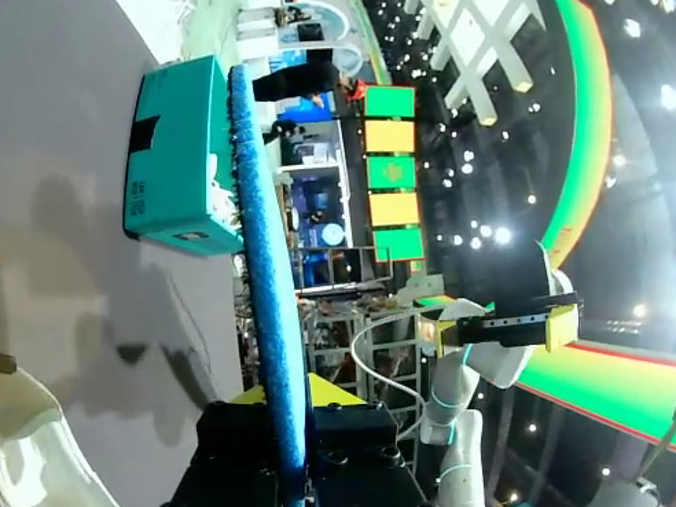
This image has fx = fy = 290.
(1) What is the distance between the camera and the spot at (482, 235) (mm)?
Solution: 5742 mm
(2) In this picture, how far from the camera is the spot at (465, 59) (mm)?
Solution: 4785 mm
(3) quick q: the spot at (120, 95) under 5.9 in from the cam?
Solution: no
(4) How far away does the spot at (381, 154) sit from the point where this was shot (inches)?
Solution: 281.6 in
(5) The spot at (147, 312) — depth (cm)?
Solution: 38.5 cm
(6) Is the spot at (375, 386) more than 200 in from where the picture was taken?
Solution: no
